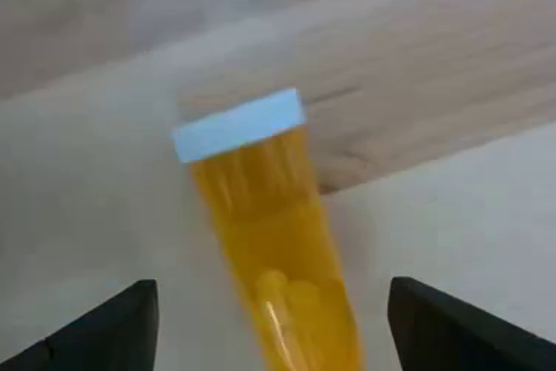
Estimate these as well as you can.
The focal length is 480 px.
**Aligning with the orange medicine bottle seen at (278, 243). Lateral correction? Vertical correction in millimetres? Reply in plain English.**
Translate 1 mm right and 14 mm up.

